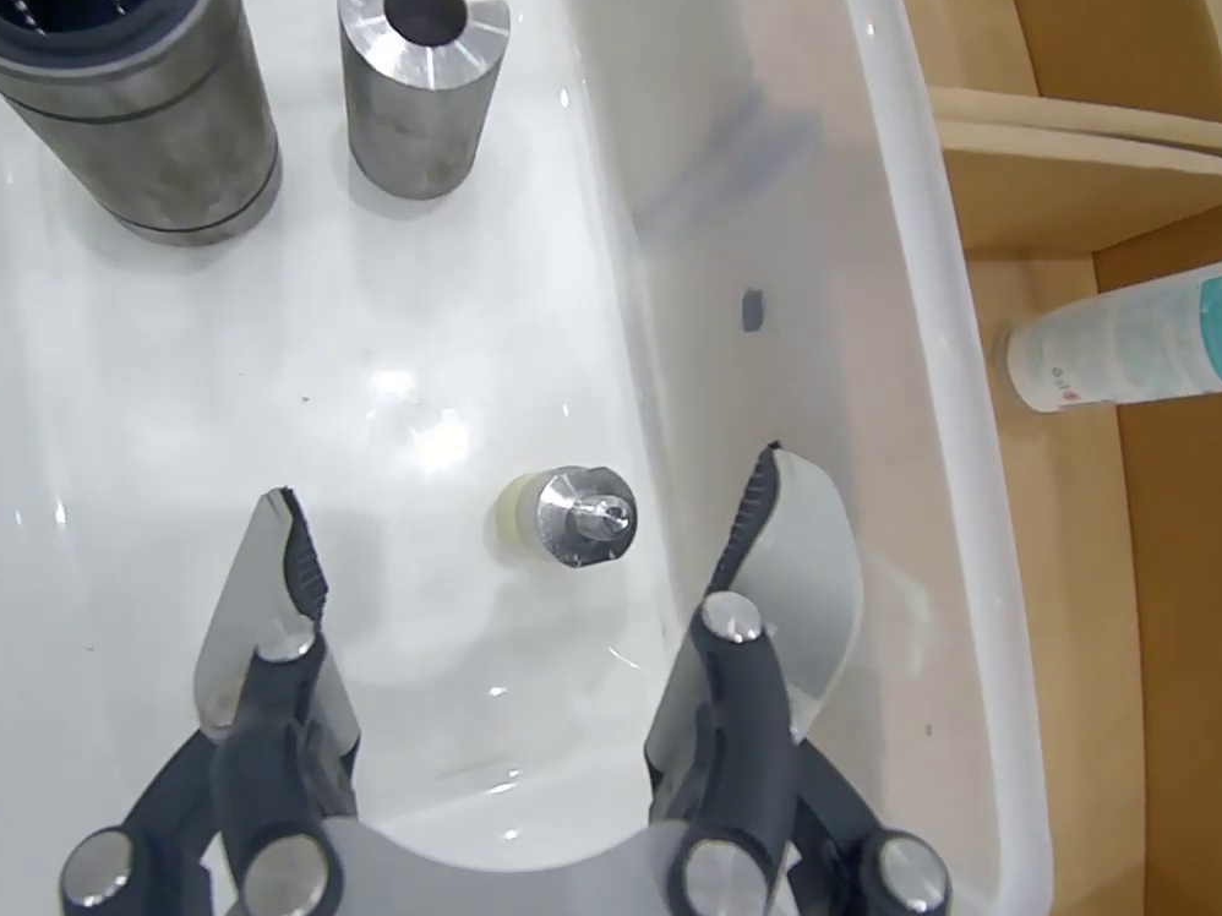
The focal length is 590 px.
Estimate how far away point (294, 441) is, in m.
0.17
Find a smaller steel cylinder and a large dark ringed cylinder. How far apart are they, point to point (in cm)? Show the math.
Smaller steel cylinder: at (425, 61), depth: about 12.7 cm
Large dark ringed cylinder: at (108, 55), depth: about 9.5 cm
Difference in the image plane: about 5.3 cm
Depth difference = 12.7 - 9.5 = 3.2 cm
Distance = sqrt(difference in the image plane^2 + depth difference^2) = sqrt(5.3^2 + 3.2^2) = 6.2 cm
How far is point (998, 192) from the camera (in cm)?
16.2
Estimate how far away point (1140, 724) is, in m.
0.24
